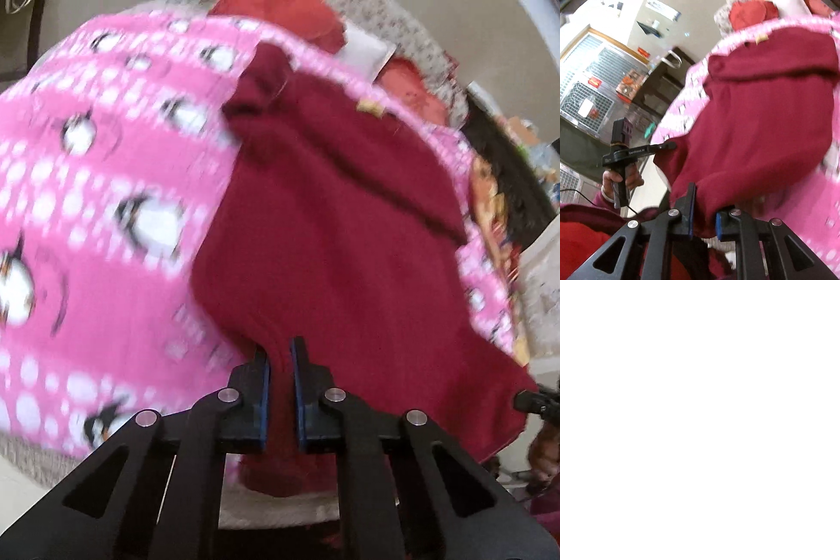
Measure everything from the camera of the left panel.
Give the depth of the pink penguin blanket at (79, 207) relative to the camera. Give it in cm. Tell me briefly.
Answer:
That's 14.4 centimetres.
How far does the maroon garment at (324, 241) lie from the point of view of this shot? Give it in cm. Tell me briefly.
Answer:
Close to 21.5 centimetres.
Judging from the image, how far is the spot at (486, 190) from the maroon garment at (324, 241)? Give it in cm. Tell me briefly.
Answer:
I'd say 64.5 centimetres.
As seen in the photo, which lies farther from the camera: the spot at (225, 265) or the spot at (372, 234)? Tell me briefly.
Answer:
The spot at (372, 234) lies farther out.
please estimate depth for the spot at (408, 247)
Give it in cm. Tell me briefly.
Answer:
It's 27.5 centimetres away.
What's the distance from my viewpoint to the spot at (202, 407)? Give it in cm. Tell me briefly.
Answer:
Looks like 7.3 centimetres.
